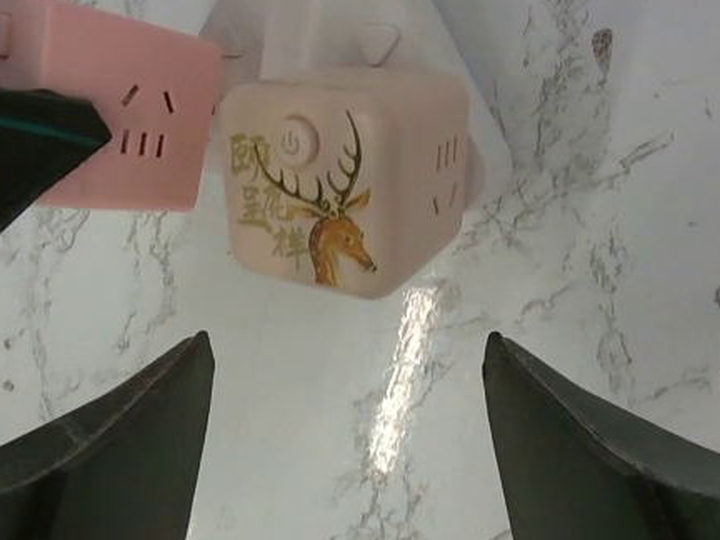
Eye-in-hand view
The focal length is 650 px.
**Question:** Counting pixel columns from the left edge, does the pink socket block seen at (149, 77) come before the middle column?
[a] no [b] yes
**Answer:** [b] yes

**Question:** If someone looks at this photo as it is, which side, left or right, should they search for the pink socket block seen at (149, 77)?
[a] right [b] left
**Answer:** [b] left

